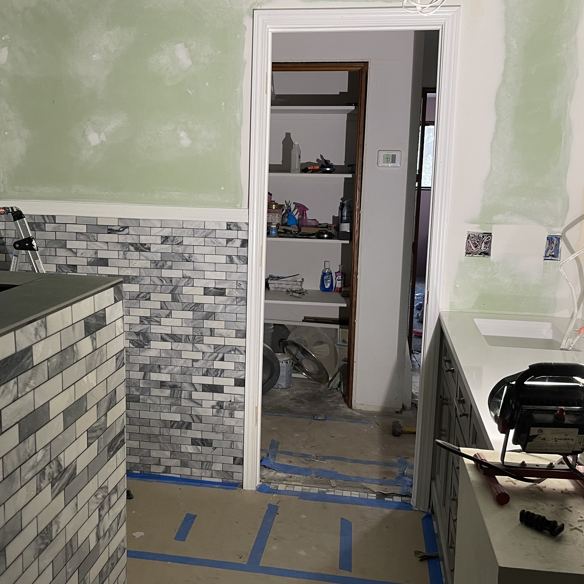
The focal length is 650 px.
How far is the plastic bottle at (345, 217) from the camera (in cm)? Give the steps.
Edge pixels: (346, 200), (344, 239)
Real span ≈ 27.5 cm
Span in the image = sqrt((346 - 344)^2 + (239 - 200)^2) = 39 px
Distance from the camera = focal length * real span / span in the image = 650 * 27.5 / 39 = 458.3 cm
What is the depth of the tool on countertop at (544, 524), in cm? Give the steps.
Edge pixels: (519, 515), (562, 531)
Real span ≈ 8.3 cm
Span in the image = sqrt((562 - 519)^2 + (531 - 515)^2) = 46 px
Distance from the camera = focal length * real span / span in the image = 650 * 8.3 / 46 = 117.3 cm
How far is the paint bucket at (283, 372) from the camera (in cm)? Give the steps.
Edge pixels: (285, 353), (282, 388)
Real span ≈ 24.3 cm
Span in the image = sqrt((285 - 282)^2 + (388 - 353)^2) = 35 px
Distance from the camera = focal length * real span / span in the image = 650 * 24.3 / 35 = 451.3 cm
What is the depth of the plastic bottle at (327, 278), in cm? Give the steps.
Edge pixels: (326, 260), (326, 292)
Real span ≈ 22.8 cm
Span in the image = 292 - 260 = 32 px
Distance from the camera = focal length * real span / span in the image = 650 * 22.8 / 32 = 463.1 cm
